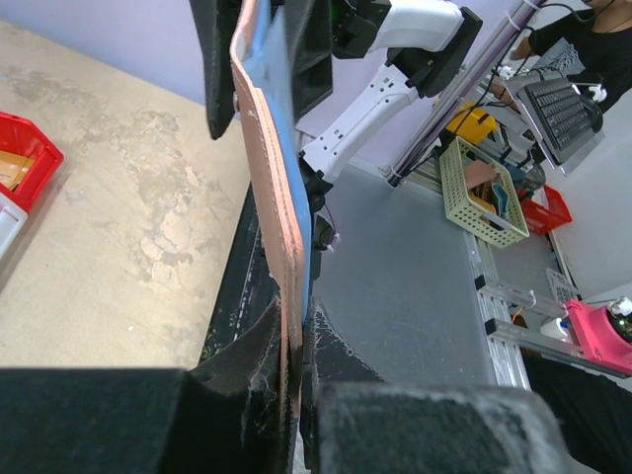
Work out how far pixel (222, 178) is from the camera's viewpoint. 29.1 inches
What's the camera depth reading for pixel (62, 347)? 18.0 inches
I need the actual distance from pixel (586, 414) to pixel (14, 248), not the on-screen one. 47.5 inches
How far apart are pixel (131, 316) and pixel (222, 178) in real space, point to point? 12.7 inches
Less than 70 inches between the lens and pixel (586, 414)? yep
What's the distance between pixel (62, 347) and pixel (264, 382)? 19.7 inches
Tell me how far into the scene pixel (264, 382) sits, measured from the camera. 2.7 inches
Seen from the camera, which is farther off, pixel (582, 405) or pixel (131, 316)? pixel (582, 405)
